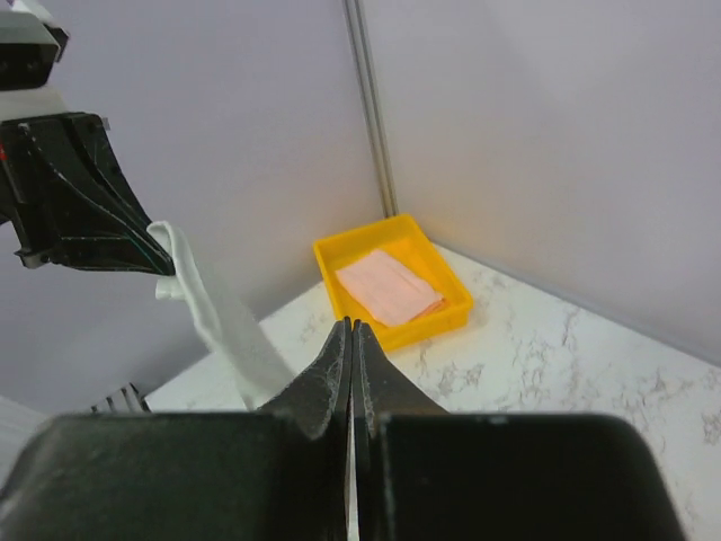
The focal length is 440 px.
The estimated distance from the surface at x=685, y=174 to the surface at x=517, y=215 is 29 cm.
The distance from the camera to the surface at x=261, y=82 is 83 cm.
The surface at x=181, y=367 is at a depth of 96 cm.
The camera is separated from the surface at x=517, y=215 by 83 cm.
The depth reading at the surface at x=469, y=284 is 92 cm.
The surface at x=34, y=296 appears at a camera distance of 73 cm.
